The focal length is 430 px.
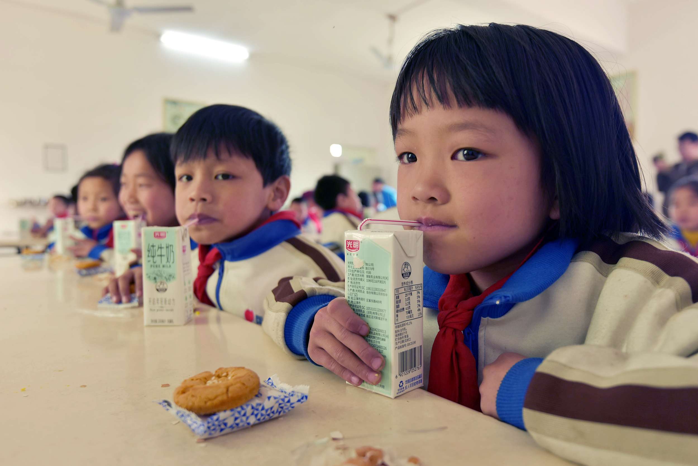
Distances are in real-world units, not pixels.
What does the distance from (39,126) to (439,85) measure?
20.1 ft

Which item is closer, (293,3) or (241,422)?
(241,422)

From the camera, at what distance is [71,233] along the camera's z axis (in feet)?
7.71

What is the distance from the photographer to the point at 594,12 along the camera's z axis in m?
5.67

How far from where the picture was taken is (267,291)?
119 centimetres

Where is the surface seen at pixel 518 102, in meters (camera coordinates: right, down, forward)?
(0.23, -0.18, 0.58)

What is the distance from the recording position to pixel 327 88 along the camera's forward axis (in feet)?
25.8

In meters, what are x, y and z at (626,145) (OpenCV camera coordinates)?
(0.41, -0.13, 0.64)

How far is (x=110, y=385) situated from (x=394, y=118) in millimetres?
573

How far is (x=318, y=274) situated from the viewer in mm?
1184

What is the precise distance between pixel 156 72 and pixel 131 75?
342 mm

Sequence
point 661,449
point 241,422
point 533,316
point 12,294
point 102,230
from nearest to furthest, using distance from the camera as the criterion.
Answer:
point 661,449
point 241,422
point 533,316
point 12,294
point 102,230

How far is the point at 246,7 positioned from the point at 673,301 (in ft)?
18.3

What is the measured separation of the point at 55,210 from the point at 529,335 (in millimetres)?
5185

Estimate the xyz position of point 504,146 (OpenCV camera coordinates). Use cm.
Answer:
(21, -12, 58)

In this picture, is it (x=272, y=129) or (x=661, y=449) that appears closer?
(x=661, y=449)

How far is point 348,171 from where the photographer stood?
813 cm

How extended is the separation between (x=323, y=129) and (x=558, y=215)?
24.4ft

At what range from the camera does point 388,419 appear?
454 millimetres

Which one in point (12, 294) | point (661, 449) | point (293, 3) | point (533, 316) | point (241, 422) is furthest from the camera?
point (293, 3)

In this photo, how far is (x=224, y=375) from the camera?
510 millimetres

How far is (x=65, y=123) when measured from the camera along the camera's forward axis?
5.40 metres

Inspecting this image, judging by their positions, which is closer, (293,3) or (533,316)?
(533,316)
